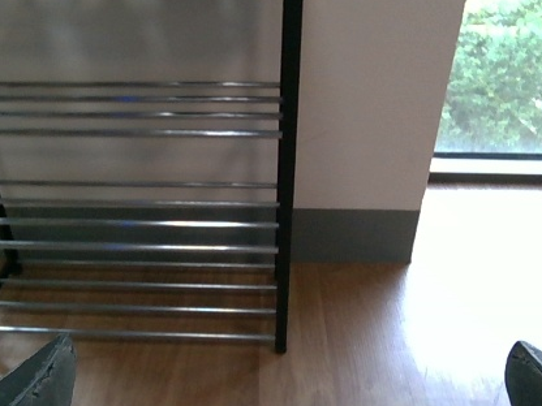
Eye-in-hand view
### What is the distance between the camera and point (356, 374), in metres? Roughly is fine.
Around 0.74 metres.

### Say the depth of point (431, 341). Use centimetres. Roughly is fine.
Depth: 80 centimetres.

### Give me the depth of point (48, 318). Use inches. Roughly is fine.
I'd say 32 inches.

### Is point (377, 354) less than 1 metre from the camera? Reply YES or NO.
YES

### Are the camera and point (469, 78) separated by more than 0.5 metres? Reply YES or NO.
YES

